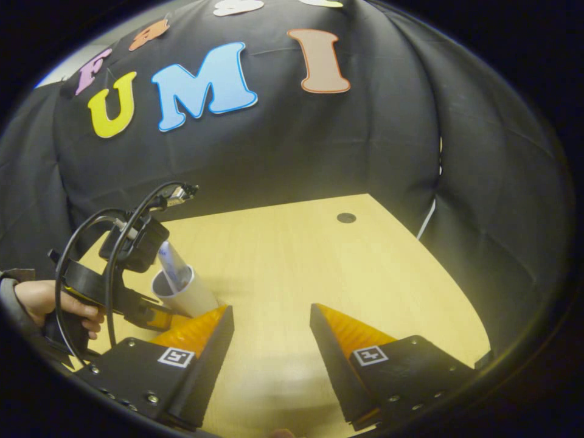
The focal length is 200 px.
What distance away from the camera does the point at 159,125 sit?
18.47 inches

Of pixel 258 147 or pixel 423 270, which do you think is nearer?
pixel 423 270

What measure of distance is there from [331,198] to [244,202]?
0.959 ft

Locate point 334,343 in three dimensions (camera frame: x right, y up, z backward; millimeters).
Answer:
(26, -81, -90)

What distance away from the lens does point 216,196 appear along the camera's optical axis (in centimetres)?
61.7

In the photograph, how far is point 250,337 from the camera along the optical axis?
24.0cm

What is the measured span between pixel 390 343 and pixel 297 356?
0.648 ft

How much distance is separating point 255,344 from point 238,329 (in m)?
0.041

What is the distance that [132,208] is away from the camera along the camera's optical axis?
0.613 m

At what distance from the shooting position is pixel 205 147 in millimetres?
524

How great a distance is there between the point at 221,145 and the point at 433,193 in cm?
72.7

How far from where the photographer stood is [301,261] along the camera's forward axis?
402mm

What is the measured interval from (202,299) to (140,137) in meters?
0.656

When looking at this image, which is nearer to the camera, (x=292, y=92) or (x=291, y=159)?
(x=292, y=92)

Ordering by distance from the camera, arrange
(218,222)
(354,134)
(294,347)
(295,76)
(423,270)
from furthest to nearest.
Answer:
(218,222) > (354,134) > (295,76) > (423,270) > (294,347)

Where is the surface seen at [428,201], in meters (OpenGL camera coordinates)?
(0.490, 0.073, -0.576)

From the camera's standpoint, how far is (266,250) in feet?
1.469

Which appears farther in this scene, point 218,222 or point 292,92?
point 218,222

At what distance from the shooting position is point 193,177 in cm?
57.7

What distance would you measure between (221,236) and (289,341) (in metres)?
0.376

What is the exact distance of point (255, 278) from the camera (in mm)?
363

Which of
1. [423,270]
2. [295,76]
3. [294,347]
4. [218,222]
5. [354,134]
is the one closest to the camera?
[294,347]

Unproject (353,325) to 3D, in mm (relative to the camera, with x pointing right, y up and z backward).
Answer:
(43, -79, -108)
